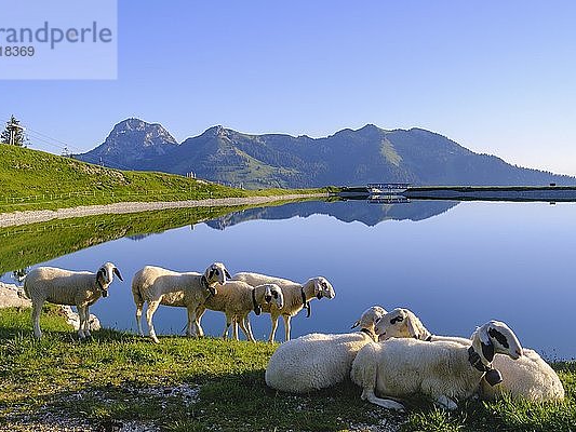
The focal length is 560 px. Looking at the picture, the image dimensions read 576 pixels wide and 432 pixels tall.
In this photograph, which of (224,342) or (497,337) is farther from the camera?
(224,342)

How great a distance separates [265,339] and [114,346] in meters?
6.89

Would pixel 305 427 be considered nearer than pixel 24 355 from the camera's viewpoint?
Yes

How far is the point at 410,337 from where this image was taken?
10.5 metres

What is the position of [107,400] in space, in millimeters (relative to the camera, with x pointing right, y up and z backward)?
(-2884, -2944, -8867)

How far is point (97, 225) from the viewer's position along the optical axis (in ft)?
205

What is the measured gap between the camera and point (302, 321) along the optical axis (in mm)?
21574

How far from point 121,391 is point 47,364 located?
2356 mm

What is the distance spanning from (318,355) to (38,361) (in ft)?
18.6

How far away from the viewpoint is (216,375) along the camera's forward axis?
404 inches

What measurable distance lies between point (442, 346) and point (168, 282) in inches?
315

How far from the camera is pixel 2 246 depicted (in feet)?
139

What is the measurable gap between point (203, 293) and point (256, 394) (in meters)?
6.38

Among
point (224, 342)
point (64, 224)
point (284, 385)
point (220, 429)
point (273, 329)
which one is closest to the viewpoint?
point (220, 429)

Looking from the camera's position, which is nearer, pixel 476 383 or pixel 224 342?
pixel 476 383

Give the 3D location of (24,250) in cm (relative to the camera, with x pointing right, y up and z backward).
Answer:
(-1953, -252, -4099)

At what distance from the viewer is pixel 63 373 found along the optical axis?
402 inches

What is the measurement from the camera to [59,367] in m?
10.5

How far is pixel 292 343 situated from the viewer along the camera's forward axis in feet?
31.8

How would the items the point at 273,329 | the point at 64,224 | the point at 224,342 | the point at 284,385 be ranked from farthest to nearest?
the point at 64,224
the point at 273,329
the point at 224,342
the point at 284,385

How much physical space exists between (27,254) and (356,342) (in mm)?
35037

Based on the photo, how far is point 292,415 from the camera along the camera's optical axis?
815cm

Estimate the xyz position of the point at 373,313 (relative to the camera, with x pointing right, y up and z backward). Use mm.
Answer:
(1751, -2010, -11491)
